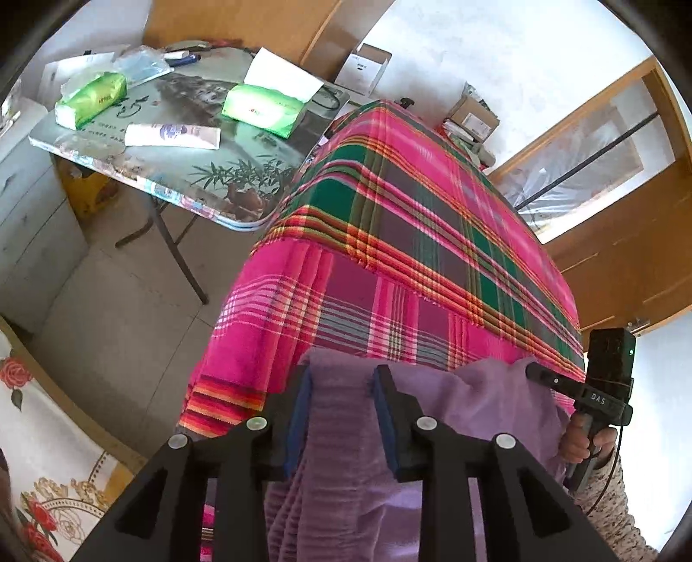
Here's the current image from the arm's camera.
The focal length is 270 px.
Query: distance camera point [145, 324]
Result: It's roughly 65.7 centimetres from the lens.
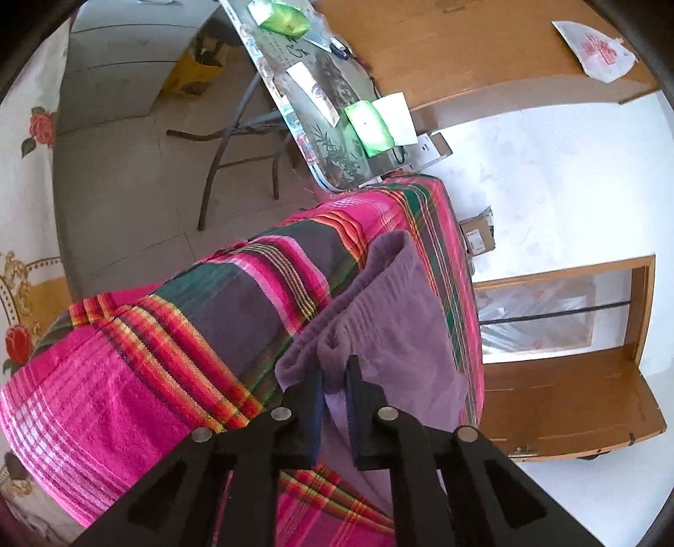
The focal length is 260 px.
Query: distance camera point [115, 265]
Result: It's roughly 54.0 centimetres from the lens.
